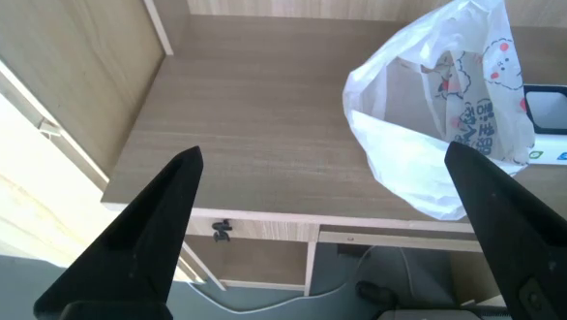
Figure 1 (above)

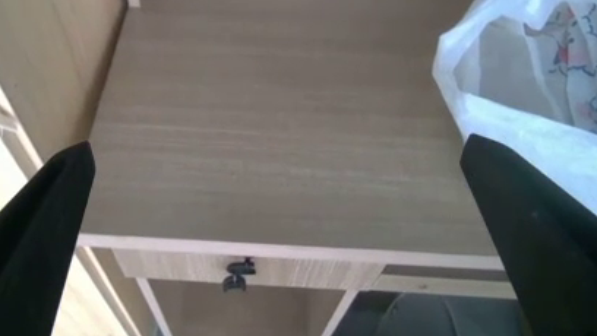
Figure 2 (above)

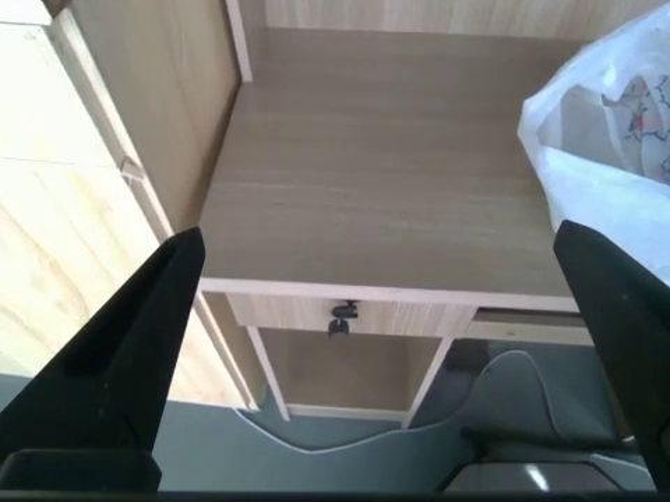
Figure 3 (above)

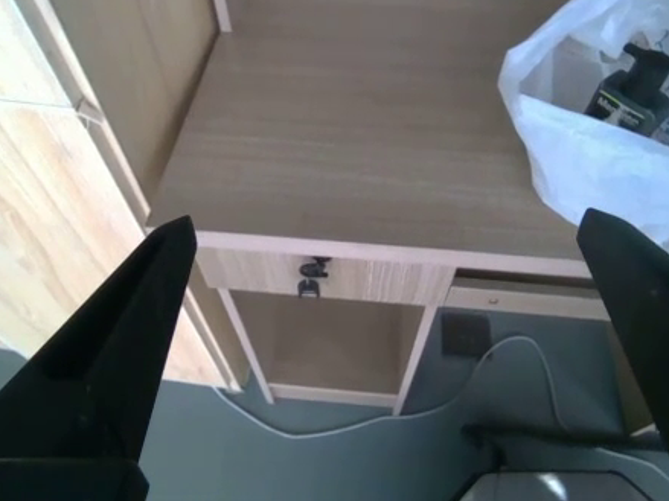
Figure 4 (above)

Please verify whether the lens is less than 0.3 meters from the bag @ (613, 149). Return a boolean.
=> false
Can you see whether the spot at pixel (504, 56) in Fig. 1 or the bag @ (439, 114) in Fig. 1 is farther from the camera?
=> The bag @ (439, 114) in Fig. 1 is the farther one.
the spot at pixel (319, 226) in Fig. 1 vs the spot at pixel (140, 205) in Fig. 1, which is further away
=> The more distant is the spot at pixel (319, 226) in Fig. 1.
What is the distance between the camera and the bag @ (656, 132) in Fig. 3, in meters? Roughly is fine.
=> Estimated at 0.58 meters.
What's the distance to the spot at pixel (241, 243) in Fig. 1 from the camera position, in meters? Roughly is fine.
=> Maybe 1.04 meters.
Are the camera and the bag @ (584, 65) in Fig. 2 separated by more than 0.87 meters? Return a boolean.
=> false
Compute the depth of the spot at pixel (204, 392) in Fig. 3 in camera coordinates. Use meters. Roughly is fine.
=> The camera is 0.96 meters from the spot at pixel (204, 392) in Fig. 3.
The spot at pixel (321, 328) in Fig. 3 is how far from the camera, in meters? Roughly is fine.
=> Close to 0.59 meters.
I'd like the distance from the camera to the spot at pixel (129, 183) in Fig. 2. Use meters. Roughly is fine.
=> It's roughly 0.46 meters from the lens.
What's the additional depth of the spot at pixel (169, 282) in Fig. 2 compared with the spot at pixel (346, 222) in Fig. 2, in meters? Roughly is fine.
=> The spot at pixel (169, 282) in Fig. 2 is 0.34 meters farther back.
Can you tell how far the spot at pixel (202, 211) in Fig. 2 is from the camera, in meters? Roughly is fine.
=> It's about 0.46 meters away.
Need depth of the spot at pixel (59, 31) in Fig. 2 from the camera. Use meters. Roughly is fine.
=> Approximately 0.44 meters.
